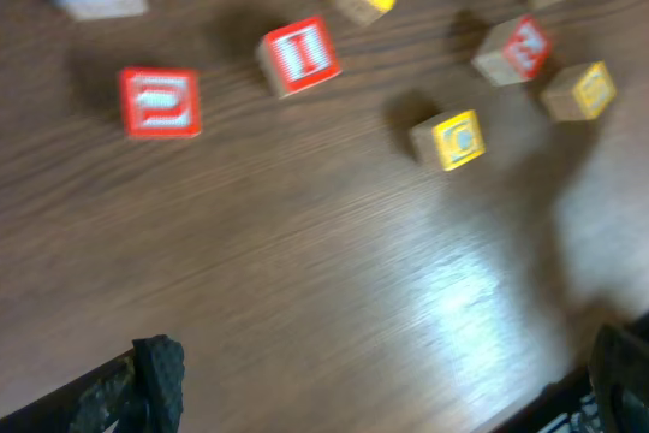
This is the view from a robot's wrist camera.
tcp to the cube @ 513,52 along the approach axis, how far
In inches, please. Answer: 7.9 in
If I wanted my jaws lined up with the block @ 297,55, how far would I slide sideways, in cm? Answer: left: 3.9 cm
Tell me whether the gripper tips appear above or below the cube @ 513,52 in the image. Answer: below
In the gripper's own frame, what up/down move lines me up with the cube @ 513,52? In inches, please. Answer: up: 2.3 in
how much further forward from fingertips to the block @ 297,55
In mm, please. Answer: 144 mm
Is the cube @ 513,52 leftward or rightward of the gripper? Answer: right
